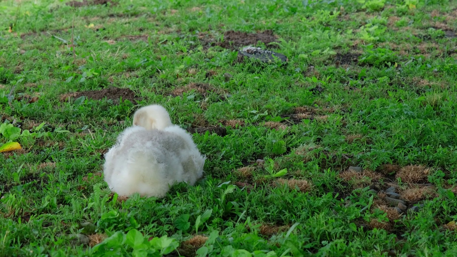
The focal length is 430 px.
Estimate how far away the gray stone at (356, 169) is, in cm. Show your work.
Edges: (348, 168), (362, 170)
Real size ≈ 14.6 cm
Size in the image = √((362 − 348)² + (170 − 168)²) = 14 px
Distance from the camera = focal length × real size ÷ size in the image = 430 × 14.6 ÷ 14 = 448.4 cm
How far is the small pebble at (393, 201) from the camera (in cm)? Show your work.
Edges: (384, 198), (405, 203)
Real size ≈ 19.0 cm
Size in the image = √((405 − 384)² + (203 − 198)²) = 22 px
Distance from the camera = focal length × real size ÷ size in the image = 430 × 19.0 ÷ 22 = 371.4 cm
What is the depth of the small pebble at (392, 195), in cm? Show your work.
Edges: (385, 193), (400, 196)
Real size ≈ 12.9 cm
Size in the image = √((400 − 385)² + (196 − 193)²) = 15 px
Distance from the camera = focal length × real size ÷ size in the image = 430 × 12.9 ÷ 15 = 369.8 cm
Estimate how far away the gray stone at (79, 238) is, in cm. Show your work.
Edges: (69, 234), (88, 243)
Real size ≈ 16.2 cm
Size in the image = √((88 − 69)² + (243 − 234)²) = 21 px
Distance from the camera = focal length × real size ÷ size in the image = 430 × 16.2 ÷ 21 = 331.7 cm
